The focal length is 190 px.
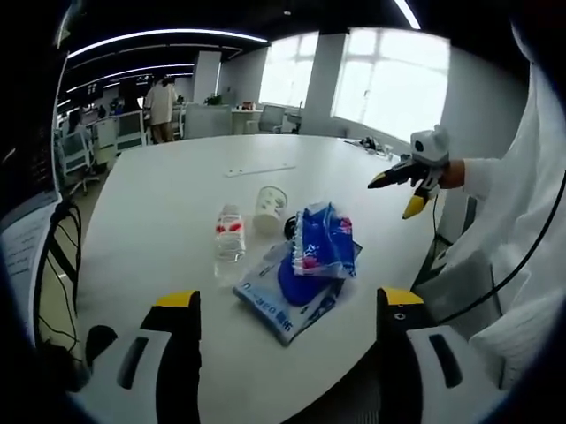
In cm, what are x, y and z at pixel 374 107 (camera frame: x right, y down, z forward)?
(125.4, -151.0, 222.1)

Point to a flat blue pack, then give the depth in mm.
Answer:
(281, 299), 244 mm

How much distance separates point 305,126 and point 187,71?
4952 mm

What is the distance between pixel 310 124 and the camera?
3.16 metres

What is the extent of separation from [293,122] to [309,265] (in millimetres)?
3196

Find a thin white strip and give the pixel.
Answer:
(258, 168)

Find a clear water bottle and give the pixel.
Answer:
[229,240]

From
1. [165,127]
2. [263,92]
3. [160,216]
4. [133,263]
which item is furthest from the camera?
[263,92]

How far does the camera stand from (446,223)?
176.4 centimetres

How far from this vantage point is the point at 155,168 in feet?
1.81

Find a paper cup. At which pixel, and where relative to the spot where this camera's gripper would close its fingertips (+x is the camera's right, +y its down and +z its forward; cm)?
(269, 207), offset (-3.5, -5.6, 23.2)

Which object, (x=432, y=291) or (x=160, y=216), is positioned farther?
(x=160, y=216)

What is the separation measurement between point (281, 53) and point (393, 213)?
4552 millimetres

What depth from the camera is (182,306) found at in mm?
78

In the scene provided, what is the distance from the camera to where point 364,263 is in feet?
1.13

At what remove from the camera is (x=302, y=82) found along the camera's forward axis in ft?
10.17

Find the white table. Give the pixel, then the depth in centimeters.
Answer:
(159, 203), 39.0 centimeters

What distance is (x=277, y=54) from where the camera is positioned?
3291 mm

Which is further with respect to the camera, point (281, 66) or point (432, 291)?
point (281, 66)

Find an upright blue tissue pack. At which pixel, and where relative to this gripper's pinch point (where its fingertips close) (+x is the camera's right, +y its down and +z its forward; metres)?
(324,240), offset (0.059, -0.001, 0.170)

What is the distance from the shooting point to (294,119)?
2981 millimetres

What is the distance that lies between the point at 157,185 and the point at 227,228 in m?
0.36

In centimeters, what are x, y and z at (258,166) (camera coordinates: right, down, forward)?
(-11.3, -16.4, 68.0)
